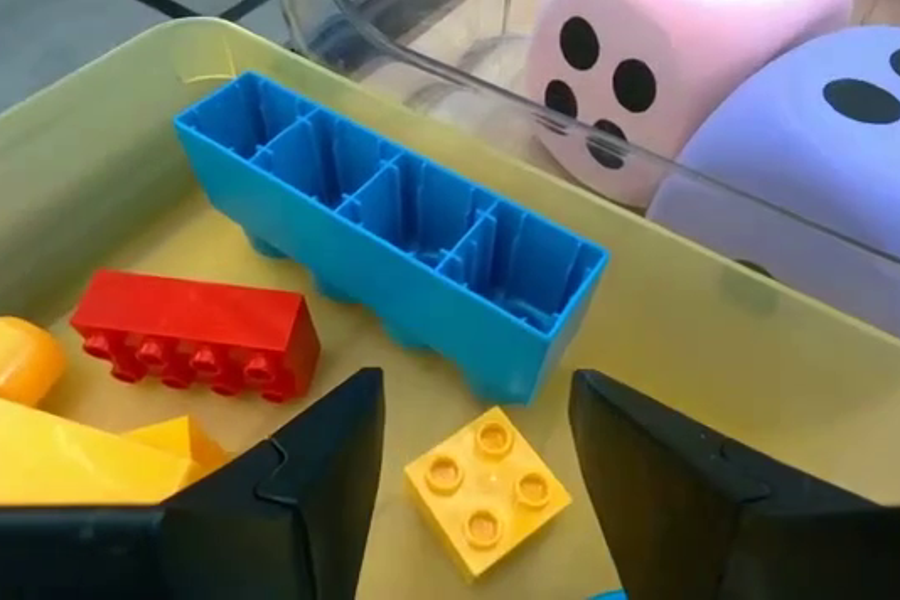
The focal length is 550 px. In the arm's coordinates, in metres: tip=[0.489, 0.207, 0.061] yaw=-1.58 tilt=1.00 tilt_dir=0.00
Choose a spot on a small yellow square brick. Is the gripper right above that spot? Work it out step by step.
Small yellow square brick: at (491, 482)
Spot straight below the gripper: (475, 470)
Error right in the image ≈ 0.004 m
Error up in the image ≈ -0.003 m
Image right, in the arm's axes = (cos(yaw), sin(yaw)) = (cos(-1.58), sin(-1.58)) = (-0.009, -1.000)
Image up, in the arm's axes = (-sin(yaw), cos(yaw)) = (1.000, -0.009)
Move = error right * image right + error up * image up = 0.004 * (-0.009, -1.000) + (-0.003) * (1.000, -0.009) = (-0.003, -0.004) m
Target = tip + move = (0.489, 0.207) + (-0.003, -0.004) = (0.486, 0.203) m
Distance to move = sqrt((-0.003)^2 + (-0.004)^2) = 0.005 m
Lined up (within 0.02 m)? 0.005 < 0.02, so yes
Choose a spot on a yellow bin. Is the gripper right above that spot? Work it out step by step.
Yellow bin: at (59, 179)
Spot straight below the gripper: (475, 470)
Error right in the image ≈ -0.125 m
Error up in the image ≈ 0.079 m
Image right, in the arm's axes = (cos(yaw), sin(yaw)) = (cos(-1.58), sin(-1.58)) = (-0.009, -1.000)
Image up, in the arm's axes = (-sin(yaw), cos(yaw)) = (1.000, -0.009)
Move = error right * image right + error up * image up = -0.125 * (-0.009, -1.000) + 0.079 * (1.000, -0.009) = (0.080, 0.124) m
Target = tip + move = (0.489, 0.207) + (0.080, 0.124) = (0.569, 0.331) m
Distance to move = sqrt(0.080^2 + 0.124^2) = 0.148 m
Lined up (within 0.02 m)? 0.148 >= 0.02, so no
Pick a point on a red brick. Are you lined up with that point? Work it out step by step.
Red brick: at (194, 331)
Spot straight below the gripper: (475, 470)
Error right in the image ≈ -0.075 m
Error up in the image ≈ 0.032 m
Image right, in the arm's axes = (cos(yaw), sin(yaw)) = (cos(-1.58), sin(-1.58)) = (-0.009, -1.000)
Image up, in the arm's axes = (-sin(yaw), cos(yaw)) = (1.000, -0.009)
Move = error right * image right + error up * image up = -0.075 * (-0.009, -1.000) + 0.032 * (1.000, -0.009) = (0.033, 0.075) m
Target = tip + move = (0.489, 0.207) + (0.033, 0.075) = (0.522, 0.282) m
Distance to move = sqrt(0.033^2 + 0.075^2) = 0.082 m
Lined up (within 0.02 m)? 0.082 >= 0.02, so no
